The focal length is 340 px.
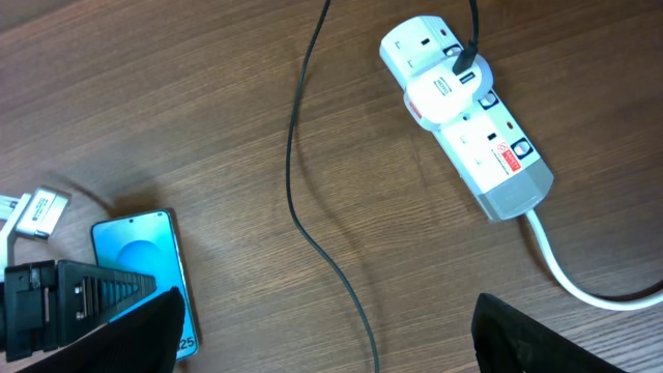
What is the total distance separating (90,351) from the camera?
0.061 meters

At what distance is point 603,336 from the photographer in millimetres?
299

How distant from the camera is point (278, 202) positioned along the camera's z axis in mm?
338

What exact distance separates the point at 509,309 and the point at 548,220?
285 mm

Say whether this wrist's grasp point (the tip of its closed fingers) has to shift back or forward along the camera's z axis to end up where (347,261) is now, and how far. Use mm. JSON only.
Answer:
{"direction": "forward", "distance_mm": 231}

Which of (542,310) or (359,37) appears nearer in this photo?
(542,310)

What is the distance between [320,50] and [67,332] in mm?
332

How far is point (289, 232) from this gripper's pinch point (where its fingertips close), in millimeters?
242

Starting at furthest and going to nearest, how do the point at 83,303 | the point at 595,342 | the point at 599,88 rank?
the point at 599,88
the point at 595,342
the point at 83,303

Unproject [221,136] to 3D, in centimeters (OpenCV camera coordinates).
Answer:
(-11.2, -5.1, 35.1)

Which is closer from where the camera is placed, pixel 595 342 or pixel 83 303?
pixel 83 303

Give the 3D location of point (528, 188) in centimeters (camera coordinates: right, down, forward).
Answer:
(17.7, 0.2, 29.4)

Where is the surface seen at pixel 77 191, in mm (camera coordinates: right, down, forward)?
(-270, 6, 358)

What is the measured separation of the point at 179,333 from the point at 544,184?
31.3 centimetres

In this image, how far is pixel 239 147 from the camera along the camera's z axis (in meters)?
0.348

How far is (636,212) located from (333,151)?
288 mm

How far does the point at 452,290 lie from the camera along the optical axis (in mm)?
314

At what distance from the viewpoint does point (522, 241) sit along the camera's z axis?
31.4cm

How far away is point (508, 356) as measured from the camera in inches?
3.06

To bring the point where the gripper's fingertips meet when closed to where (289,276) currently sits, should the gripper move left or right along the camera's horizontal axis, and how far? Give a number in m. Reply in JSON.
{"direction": "left", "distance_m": 0.038}

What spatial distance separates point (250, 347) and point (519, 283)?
0.861 feet

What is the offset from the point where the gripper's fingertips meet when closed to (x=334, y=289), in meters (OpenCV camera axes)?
(0.006, 0.065, 0.229)

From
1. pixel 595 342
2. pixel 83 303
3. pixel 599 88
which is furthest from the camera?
pixel 599 88

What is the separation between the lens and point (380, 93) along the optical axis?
341 millimetres

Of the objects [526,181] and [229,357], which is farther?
[229,357]

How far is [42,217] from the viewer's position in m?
0.272

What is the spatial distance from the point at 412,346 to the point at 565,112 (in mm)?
268
